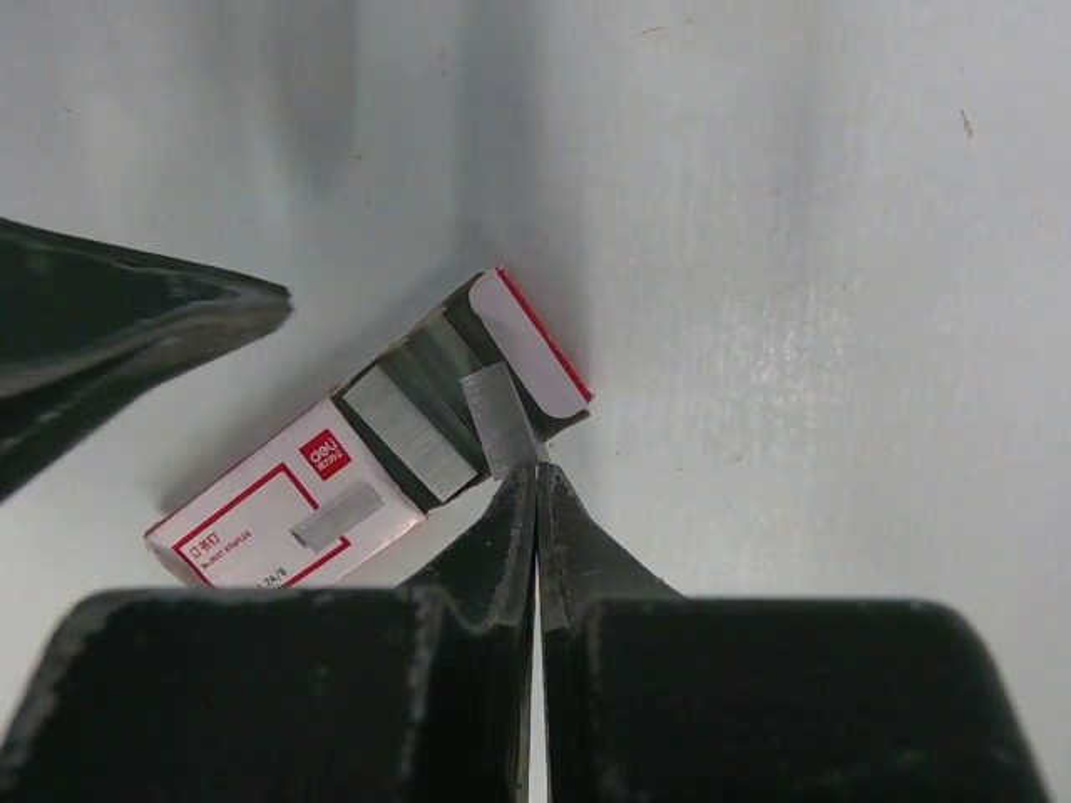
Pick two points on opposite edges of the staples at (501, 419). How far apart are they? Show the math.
Physical size: about 1.3 cm
Endpoints: (477, 431), (524, 409)
Size in pixels = sqrt((524 - 477)^2 + (431 - 409)^2) = 52 px
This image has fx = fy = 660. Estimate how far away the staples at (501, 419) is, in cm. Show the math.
Distance from the camera = focal length * physical size / size in pixels = 660 * 1.3 / 52 = 16.5 cm
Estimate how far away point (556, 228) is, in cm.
15.4
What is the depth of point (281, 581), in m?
0.177
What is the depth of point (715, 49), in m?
0.141
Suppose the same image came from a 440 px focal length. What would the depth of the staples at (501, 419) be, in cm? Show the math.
Distance from the camera = focal length * physical size / size in pixels = 440 * 1.3 / 52 = 11.0 cm
